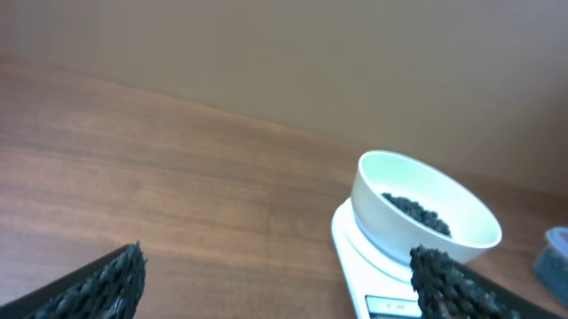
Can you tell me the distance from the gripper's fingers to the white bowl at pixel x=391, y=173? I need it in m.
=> 0.344 m
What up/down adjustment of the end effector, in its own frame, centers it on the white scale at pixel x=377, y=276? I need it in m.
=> 0.174 m down
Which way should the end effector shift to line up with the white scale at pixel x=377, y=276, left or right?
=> Right
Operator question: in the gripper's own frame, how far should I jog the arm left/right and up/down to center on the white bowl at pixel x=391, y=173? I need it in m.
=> 0.150 m right, 0.122 m down
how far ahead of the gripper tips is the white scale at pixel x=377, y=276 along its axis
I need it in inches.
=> 5.9 in
